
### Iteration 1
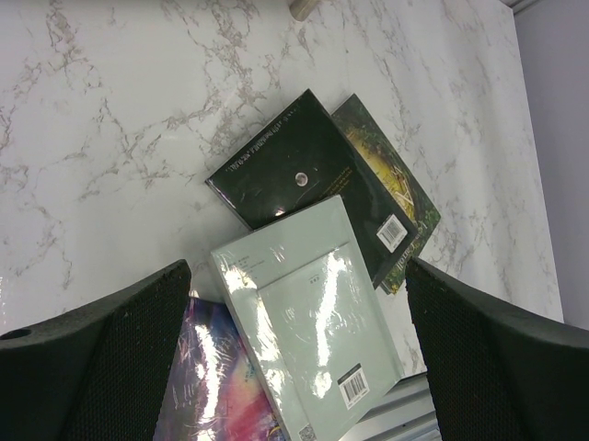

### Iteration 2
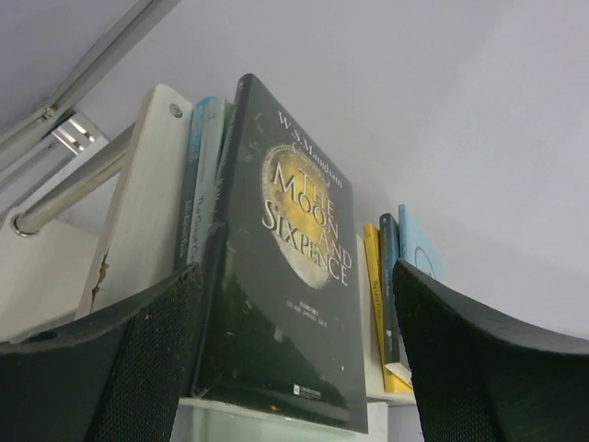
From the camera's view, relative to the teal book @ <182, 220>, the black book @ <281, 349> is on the right.
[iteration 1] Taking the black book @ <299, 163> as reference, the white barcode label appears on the right side in the photo.
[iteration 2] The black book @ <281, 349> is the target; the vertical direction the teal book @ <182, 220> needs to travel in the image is down.
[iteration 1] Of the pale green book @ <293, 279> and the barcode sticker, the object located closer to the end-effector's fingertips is the pale green book.
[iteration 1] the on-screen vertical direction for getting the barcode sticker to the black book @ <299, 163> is up
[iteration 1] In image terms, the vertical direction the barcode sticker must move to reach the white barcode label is up.
